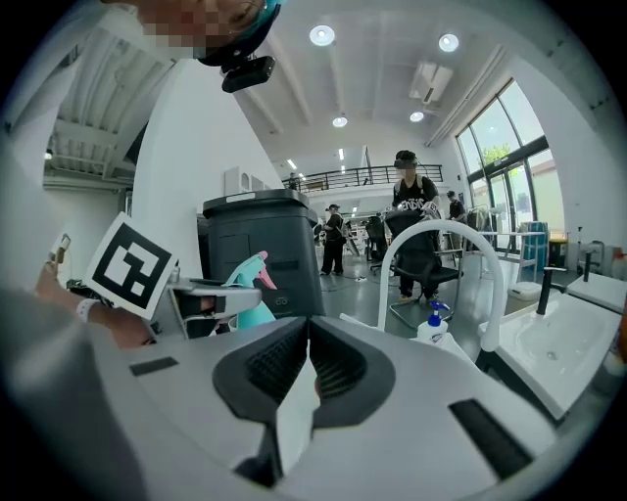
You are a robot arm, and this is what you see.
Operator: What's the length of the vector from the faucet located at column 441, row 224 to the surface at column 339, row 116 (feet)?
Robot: 18.4 feet
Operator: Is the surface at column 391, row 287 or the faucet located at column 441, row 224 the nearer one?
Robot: the faucet located at column 441, row 224
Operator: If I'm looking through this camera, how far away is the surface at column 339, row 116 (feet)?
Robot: 12.6 feet
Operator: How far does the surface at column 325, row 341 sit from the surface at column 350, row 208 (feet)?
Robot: 19.8 feet
